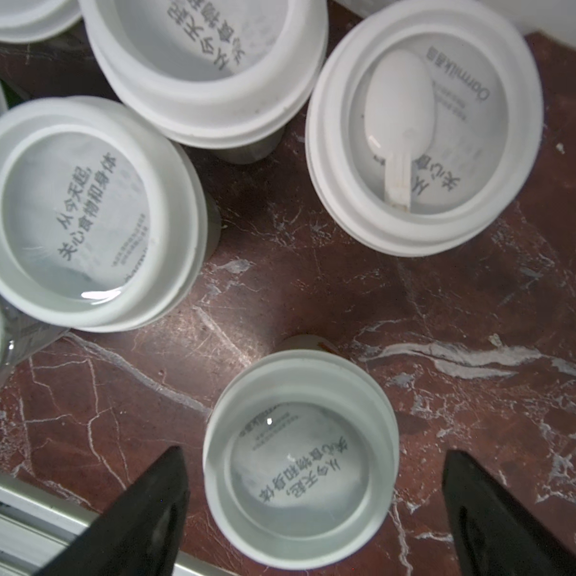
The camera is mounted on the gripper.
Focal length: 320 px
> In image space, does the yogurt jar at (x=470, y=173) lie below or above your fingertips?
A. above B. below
A
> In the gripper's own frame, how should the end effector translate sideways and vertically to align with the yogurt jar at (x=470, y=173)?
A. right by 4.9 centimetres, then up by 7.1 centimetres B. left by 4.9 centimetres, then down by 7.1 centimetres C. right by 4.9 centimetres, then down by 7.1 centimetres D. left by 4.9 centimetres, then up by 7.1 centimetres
A
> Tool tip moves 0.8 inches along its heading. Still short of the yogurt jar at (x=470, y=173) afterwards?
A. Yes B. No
A
